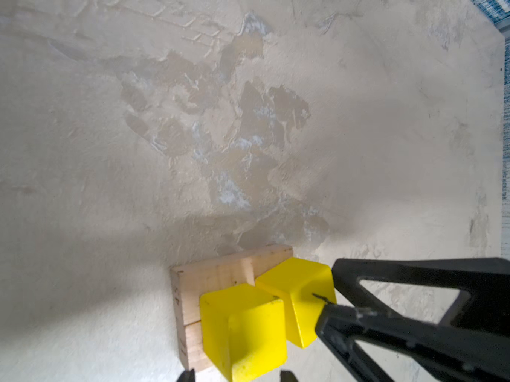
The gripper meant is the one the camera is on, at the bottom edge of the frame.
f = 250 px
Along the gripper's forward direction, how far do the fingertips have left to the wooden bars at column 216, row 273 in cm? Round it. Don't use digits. Five centimetres
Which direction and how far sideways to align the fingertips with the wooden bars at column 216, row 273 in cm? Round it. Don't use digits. One centimetre left
